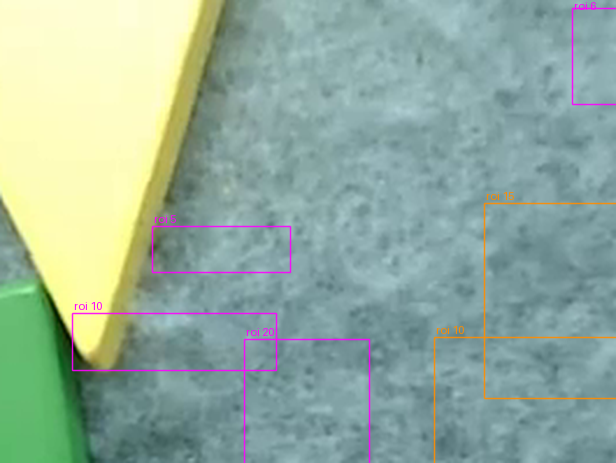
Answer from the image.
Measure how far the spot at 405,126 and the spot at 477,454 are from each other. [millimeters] 42 mm
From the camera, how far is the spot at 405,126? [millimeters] 137 mm
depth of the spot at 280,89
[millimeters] 140 mm
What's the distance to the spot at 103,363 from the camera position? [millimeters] 132 mm
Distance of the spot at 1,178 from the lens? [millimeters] 138 mm
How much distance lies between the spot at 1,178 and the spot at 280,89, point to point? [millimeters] 39 mm
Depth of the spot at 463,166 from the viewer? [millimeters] 136 mm
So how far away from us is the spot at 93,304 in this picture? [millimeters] 132 mm
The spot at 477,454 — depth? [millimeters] 127 mm
